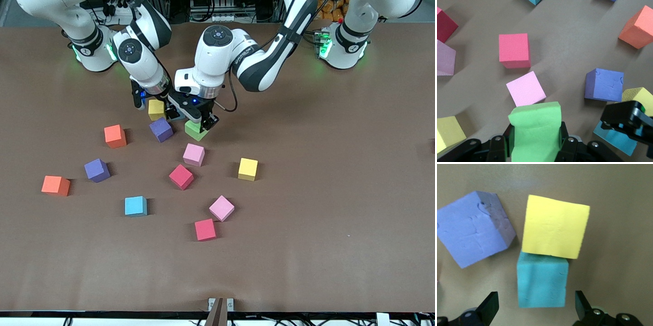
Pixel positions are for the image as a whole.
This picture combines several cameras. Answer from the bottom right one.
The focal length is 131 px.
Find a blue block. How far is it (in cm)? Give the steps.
Pixel: (542, 280)
Edges: (517, 279), (566, 284)
Size in pixels = sqrt((566 - 517)**2 + (284 - 279)**2) = 49 px
Actual size ~ 5.5 cm
Depth = focal length * actual size / size in pixels = 131 * 5.5 / 49 = 14.7 cm
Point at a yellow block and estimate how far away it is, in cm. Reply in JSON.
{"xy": [555, 226], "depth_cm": 13.3}
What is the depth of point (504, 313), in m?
0.236
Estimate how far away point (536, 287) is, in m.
0.147
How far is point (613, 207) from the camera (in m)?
0.186
